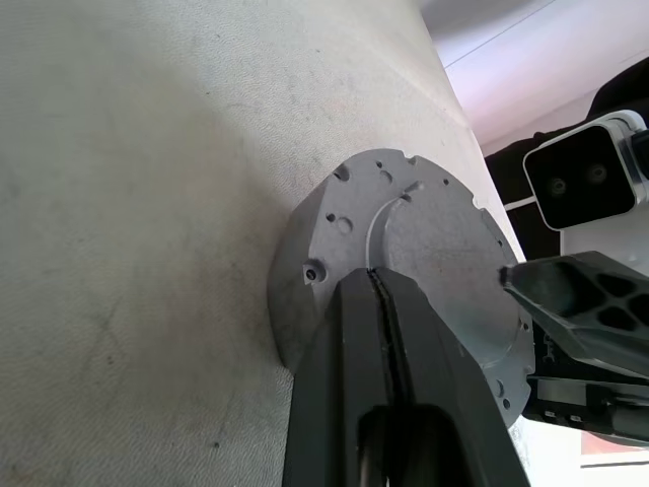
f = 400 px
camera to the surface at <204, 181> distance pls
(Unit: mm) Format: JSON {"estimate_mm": 117}
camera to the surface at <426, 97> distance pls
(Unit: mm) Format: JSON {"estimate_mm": 365}
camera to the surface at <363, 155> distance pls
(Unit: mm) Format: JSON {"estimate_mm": 128}
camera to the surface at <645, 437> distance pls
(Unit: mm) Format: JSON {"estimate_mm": 123}
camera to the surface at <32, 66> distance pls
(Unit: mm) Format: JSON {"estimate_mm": 90}
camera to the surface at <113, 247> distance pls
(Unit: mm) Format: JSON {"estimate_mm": 90}
